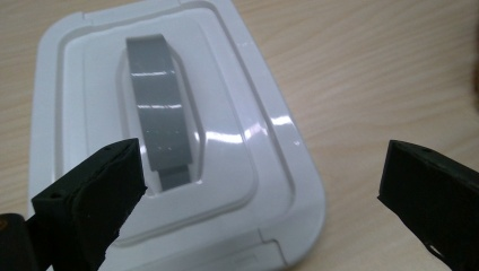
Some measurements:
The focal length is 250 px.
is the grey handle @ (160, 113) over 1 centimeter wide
yep
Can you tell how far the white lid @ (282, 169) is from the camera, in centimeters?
15.4 centimeters
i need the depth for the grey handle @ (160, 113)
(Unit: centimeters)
13.4 centimeters
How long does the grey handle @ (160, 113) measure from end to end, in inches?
3.7 inches
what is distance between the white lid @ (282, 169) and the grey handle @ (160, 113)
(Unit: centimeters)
8.0 centimeters
